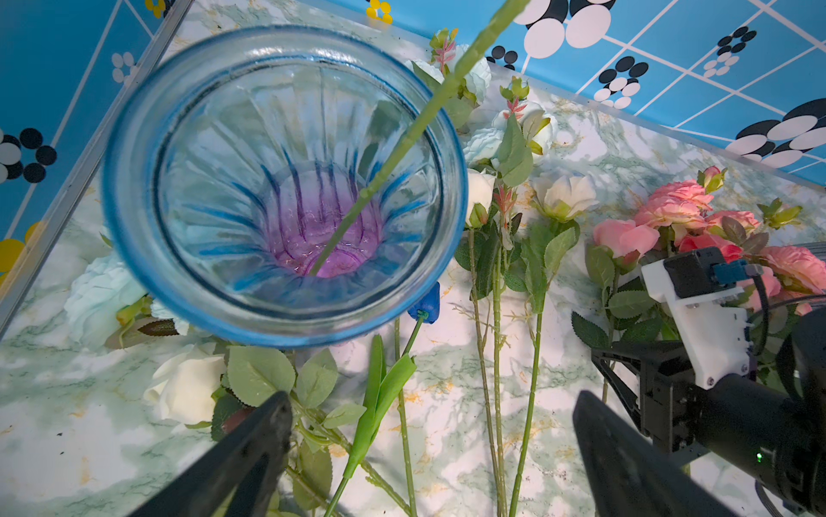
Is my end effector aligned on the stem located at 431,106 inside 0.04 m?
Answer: No.
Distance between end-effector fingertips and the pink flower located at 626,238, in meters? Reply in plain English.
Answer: I estimate 0.344 m.
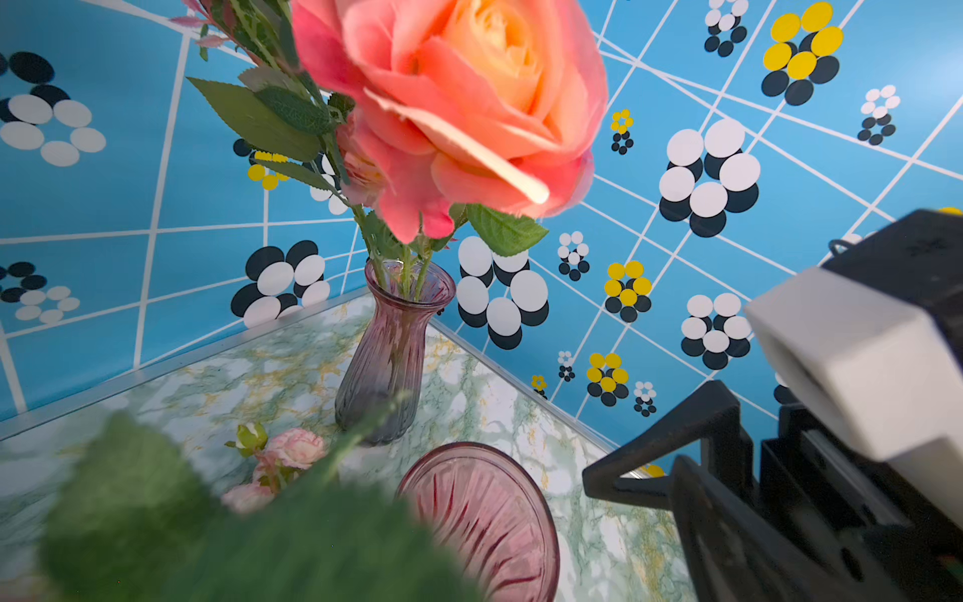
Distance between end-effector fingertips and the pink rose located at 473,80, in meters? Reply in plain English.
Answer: I estimate 0.095 m.
